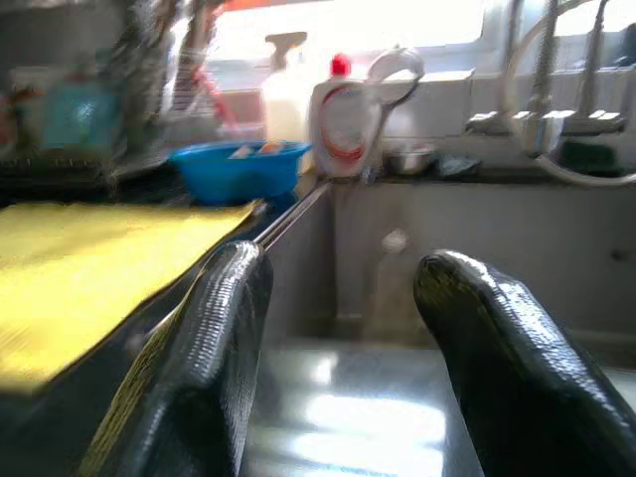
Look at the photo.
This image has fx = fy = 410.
farther from camera (the surface at <387, 302> vs the surface at <228, 247>) = surface at <387, 302>
depth to the surface at <176, 293> (mm) = 241
the surface at <110, 184> distance to camera (mm) = 540
the surface at <373, 70> depth estimate (mm) = 587
